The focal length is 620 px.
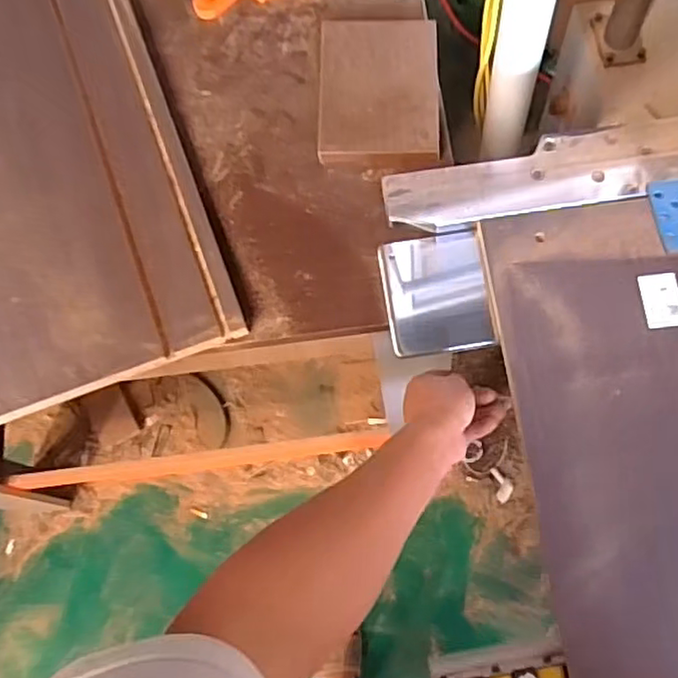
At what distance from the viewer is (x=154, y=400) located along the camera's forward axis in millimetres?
1595

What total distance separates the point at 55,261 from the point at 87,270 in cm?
3.6

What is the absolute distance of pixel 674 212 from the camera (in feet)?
1.98

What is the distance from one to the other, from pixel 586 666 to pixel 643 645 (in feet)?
0.18

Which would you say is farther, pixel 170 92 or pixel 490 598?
pixel 490 598

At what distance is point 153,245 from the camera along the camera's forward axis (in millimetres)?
741

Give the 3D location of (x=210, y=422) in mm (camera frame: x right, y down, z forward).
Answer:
(-296, 220, 1558)

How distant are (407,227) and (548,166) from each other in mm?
170

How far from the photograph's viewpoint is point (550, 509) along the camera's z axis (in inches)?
21.79

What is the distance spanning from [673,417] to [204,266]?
0.52 m

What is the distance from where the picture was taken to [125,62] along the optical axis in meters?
0.85

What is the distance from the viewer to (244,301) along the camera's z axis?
0.71 m

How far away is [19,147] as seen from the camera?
0.80 m

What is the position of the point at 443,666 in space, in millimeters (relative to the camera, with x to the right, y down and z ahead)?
(103, 319, 550)

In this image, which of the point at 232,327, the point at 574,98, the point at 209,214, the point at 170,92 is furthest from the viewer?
the point at 574,98

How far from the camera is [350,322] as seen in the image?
68.5cm

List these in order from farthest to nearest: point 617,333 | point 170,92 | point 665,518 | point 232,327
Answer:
point 170,92 → point 232,327 → point 617,333 → point 665,518

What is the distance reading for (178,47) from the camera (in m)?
0.86

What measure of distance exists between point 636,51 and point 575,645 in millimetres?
1058

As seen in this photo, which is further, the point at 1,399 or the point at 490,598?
the point at 490,598

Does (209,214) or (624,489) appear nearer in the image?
(624,489)

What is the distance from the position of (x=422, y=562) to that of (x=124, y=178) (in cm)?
102.2

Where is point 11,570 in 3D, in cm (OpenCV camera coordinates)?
(-73.3, 54.7, 147.2)
